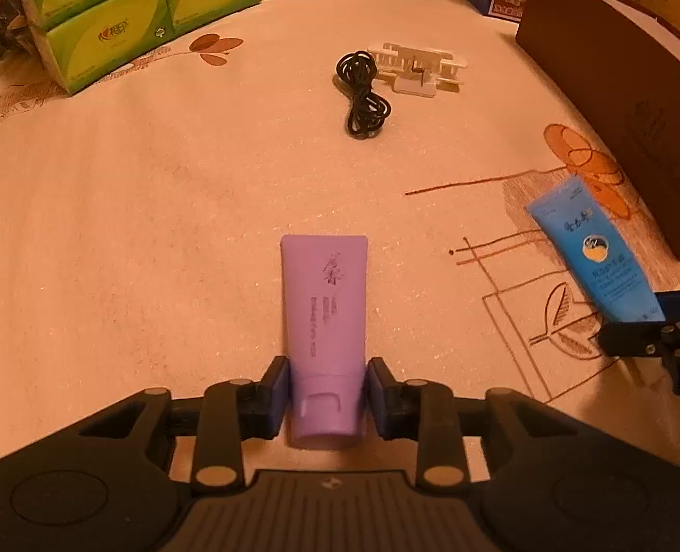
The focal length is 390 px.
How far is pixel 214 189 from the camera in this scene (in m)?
0.227

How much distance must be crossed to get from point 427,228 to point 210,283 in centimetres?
12.4

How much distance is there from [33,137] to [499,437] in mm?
406

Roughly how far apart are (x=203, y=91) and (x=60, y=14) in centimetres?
17.7

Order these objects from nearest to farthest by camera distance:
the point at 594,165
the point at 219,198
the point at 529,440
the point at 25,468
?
the point at 25,468, the point at 529,440, the point at 219,198, the point at 594,165

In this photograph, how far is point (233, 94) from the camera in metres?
0.284

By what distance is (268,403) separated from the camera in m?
0.107

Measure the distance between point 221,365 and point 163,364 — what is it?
0.029 meters

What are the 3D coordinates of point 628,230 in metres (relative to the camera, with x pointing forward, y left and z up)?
(0.231, -0.217, 0.033)

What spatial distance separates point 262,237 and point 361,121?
107 millimetres

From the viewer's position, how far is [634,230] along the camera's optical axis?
232 mm

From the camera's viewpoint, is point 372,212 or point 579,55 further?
point 579,55

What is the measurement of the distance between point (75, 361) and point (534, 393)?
0.233m

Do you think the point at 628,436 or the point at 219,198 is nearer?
the point at 628,436

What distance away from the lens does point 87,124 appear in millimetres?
266

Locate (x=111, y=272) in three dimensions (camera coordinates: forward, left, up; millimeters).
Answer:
(193, 129, 2)

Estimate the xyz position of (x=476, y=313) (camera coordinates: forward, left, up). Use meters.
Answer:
(0.190, -0.070, -0.019)

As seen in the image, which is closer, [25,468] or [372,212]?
[25,468]

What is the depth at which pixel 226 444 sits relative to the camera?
72 millimetres

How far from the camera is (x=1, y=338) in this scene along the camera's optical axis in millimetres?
164

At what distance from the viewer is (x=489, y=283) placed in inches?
7.88

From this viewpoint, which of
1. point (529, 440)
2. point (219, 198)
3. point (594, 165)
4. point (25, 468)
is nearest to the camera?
point (25, 468)

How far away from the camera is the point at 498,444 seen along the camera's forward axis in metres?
0.078
